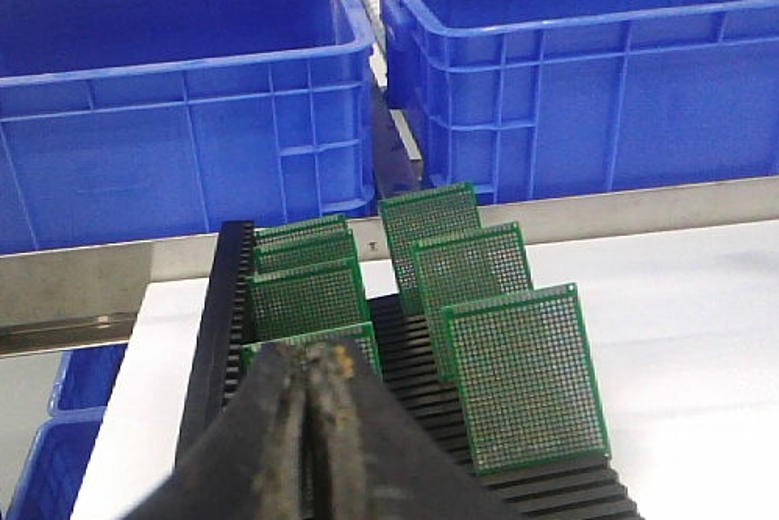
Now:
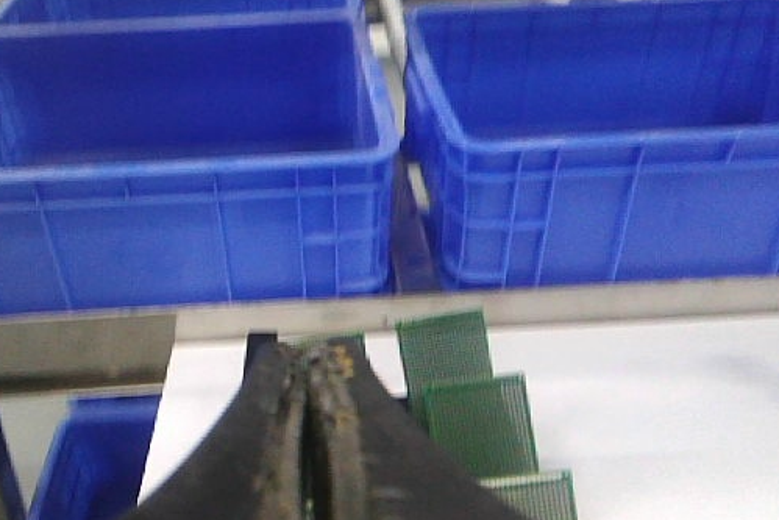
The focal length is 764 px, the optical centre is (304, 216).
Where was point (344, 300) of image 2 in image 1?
hidden
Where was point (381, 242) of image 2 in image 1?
[364, 162]
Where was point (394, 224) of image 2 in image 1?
[377, 152]
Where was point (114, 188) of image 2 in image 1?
[77, 98]
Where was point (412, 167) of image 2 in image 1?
[396, 115]
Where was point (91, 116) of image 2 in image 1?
hidden
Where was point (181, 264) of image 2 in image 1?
[153, 188]
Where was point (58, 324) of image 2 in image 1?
[25, 261]
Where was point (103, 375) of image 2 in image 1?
[76, 328]
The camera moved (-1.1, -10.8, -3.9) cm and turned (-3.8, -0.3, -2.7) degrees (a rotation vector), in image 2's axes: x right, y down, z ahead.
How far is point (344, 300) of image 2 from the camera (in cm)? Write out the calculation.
Same point in image 1: hidden, so can't triangulate
Depth by eye ≈ 66.1 cm
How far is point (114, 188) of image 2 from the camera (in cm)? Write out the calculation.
Same point in image 1: (77, 98)
Lens distortion: small
Without the rotation = (77, 98) rotated by (3.8, 0.3, 2.7) degrees = (85, 35)
Disparity in y = 35 - 188 = -153 px
Pixels from centre = 35 - 216 = -181 px
Depth = (focal length · move down - pixels from centre · move ahead) / disparity = (764 · (-10.8) - (-181) · (-3.9)) / (-153) = (-8251.2 - 705.9) / (-153) = -8957.1 / (-153) = 58.5 cm
